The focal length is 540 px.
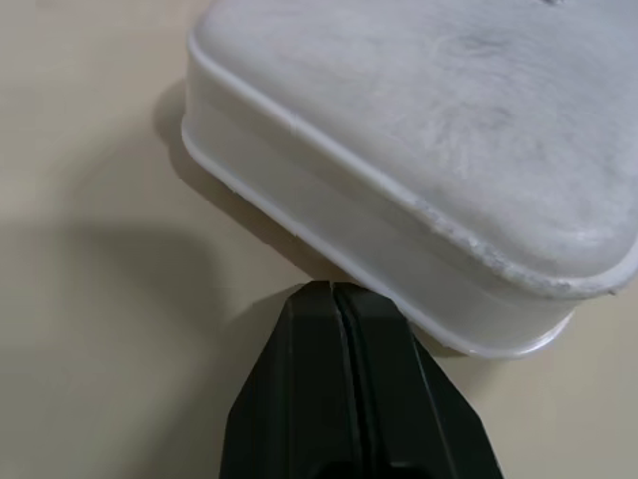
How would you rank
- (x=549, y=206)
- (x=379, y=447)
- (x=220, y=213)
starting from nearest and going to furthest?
(x=379, y=447) → (x=549, y=206) → (x=220, y=213)

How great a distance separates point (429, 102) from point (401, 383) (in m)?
0.047

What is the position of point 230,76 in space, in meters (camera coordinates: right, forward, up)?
(-0.015, 0.089, 0.027)

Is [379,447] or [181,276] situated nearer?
[379,447]

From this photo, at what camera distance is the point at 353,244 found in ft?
0.302

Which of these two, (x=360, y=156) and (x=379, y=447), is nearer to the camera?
(x=379, y=447)

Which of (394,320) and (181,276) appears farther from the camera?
(181,276)

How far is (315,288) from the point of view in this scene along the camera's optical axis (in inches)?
3.27

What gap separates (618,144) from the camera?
0.306ft

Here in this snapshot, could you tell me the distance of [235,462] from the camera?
0.059 meters

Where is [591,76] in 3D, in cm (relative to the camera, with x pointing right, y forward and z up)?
(5.2, 10.5, 3.1)

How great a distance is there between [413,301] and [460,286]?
0.011 m

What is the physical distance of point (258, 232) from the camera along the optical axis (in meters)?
0.112

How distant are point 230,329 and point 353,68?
51 millimetres

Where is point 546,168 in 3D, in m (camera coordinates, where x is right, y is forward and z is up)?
(0.035, 0.085, 0.011)

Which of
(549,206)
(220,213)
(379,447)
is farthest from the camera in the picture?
(220,213)

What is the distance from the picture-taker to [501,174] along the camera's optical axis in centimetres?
8.1

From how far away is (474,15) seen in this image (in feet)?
0.351

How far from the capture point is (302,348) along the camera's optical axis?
2.68 inches

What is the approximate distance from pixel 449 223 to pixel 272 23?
0.047 metres

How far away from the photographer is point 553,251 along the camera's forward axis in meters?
0.076

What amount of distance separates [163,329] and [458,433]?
0.057 meters
